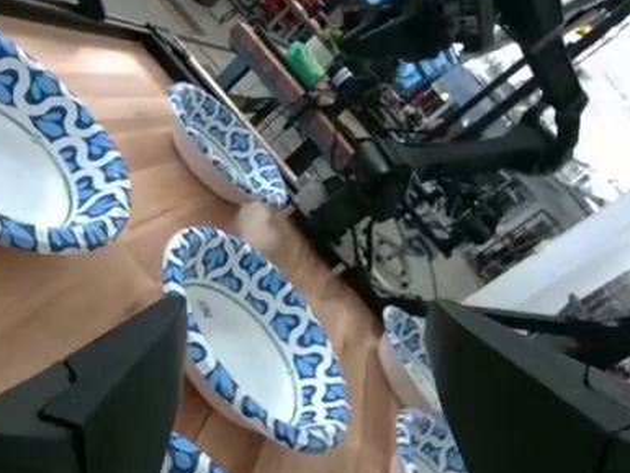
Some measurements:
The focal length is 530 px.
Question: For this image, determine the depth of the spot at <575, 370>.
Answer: 7.6 cm or so.

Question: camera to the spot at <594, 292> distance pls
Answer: Maybe 421.4 cm.

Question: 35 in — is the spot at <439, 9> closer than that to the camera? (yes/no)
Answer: Yes.

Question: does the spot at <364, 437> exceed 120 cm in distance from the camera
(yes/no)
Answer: No.

